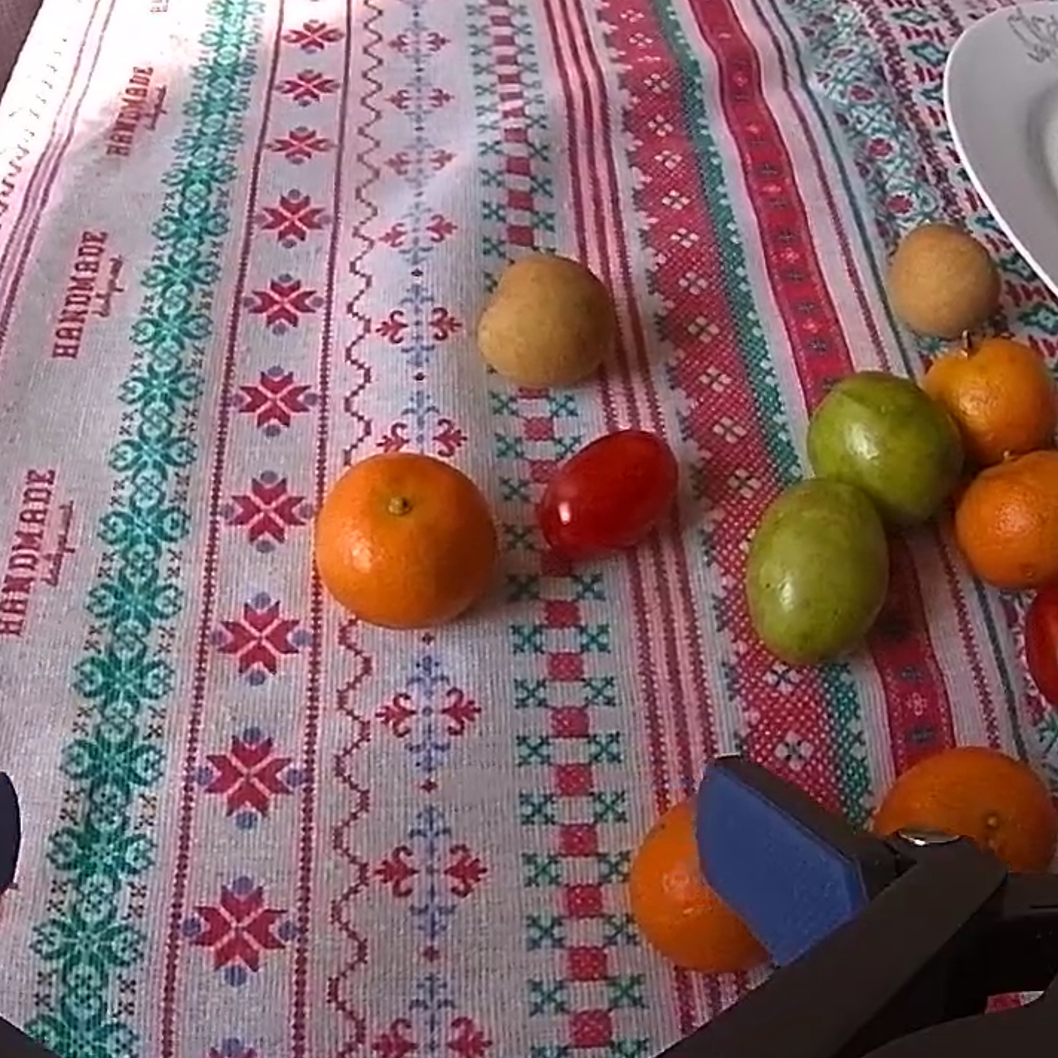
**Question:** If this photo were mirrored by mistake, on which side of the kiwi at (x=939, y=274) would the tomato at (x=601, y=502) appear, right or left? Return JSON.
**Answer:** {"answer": "right"}

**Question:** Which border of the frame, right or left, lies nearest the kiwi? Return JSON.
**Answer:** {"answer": "right"}

